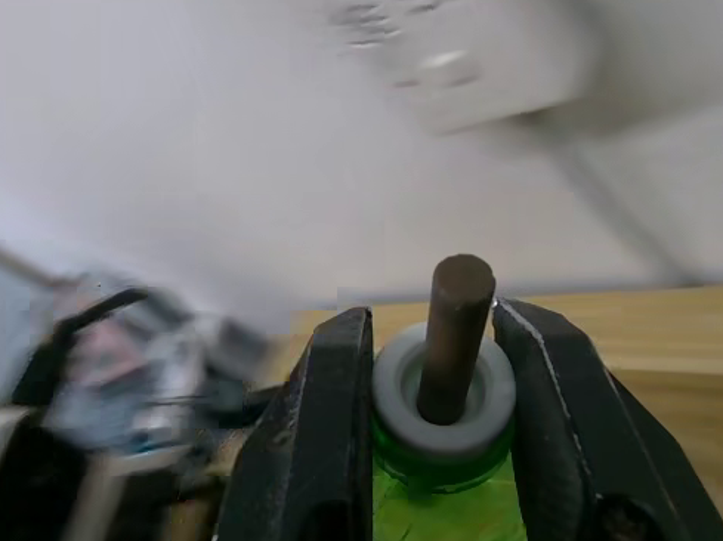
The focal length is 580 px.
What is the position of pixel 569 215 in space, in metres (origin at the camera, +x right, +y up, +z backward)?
(0.117, 0.031, -0.320)

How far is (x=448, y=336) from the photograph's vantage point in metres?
0.07

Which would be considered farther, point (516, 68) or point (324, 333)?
point (516, 68)

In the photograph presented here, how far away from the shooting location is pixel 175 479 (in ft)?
0.62

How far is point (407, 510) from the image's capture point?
9.0 cm

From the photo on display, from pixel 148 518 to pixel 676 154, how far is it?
0.25 metres

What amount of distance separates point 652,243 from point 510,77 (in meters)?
0.17

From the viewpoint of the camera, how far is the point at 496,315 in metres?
0.10

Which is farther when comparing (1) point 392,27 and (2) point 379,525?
(1) point 392,27

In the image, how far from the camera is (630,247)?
0.33m

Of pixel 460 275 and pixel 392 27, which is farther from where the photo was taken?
pixel 392 27

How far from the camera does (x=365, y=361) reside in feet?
0.27

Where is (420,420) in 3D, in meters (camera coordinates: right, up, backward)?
(0.008, -0.021, -0.079)

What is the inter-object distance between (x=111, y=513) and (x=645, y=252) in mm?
297

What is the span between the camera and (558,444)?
6.9cm

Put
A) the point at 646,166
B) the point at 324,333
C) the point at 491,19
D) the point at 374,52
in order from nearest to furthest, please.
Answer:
the point at 324,333
the point at 491,19
the point at 374,52
the point at 646,166

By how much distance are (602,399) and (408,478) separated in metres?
0.03

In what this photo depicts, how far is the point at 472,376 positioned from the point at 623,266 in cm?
30.9

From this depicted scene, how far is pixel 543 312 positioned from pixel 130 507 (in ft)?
0.52

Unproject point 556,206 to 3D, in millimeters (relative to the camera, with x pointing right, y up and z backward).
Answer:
(108, 36, -315)

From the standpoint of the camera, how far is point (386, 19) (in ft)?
0.64

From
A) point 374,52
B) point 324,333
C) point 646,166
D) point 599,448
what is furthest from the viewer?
point 646,166

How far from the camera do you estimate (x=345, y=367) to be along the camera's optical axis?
79 millimetres
